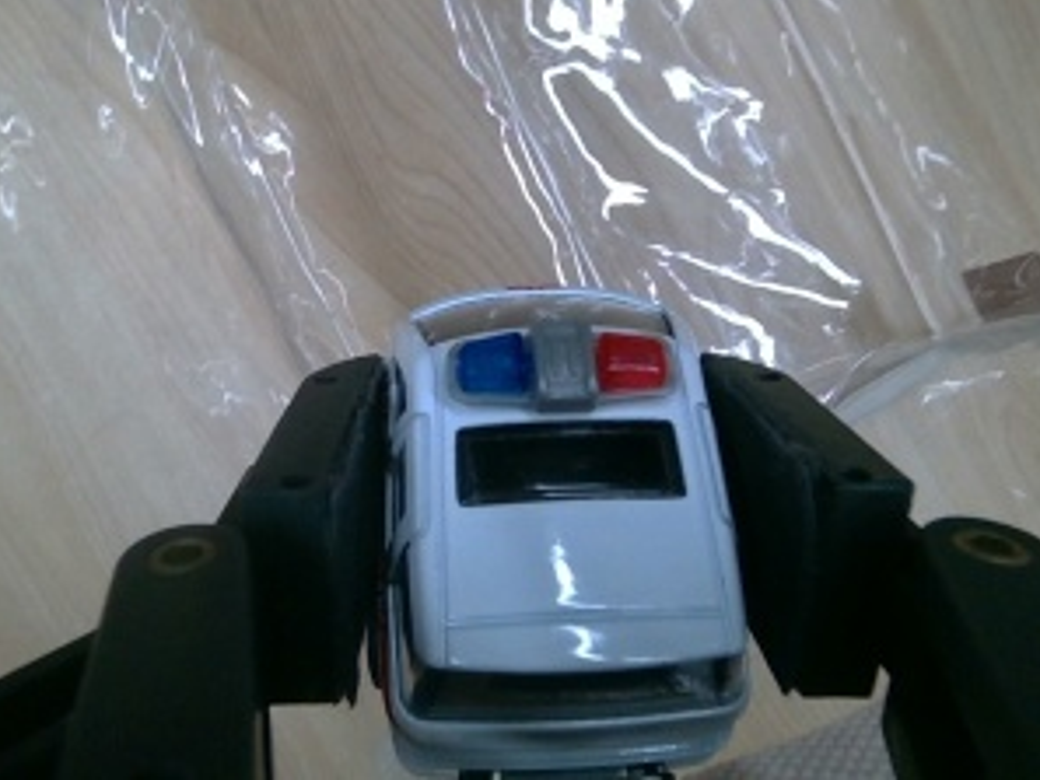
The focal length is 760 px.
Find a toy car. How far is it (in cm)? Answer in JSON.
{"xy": [558, 645], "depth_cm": 7.2}
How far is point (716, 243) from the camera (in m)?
0.255
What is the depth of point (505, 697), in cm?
7.3
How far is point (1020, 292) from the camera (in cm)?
26.7
